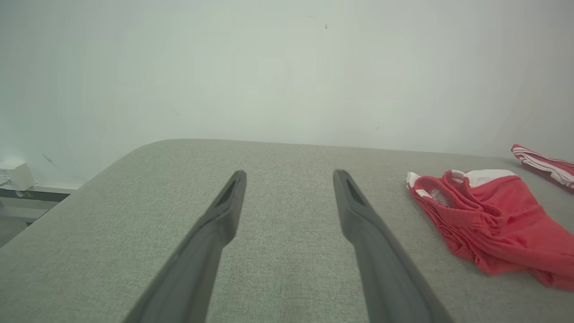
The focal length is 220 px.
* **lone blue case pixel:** lone blue case not visible
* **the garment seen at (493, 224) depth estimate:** 8 inches
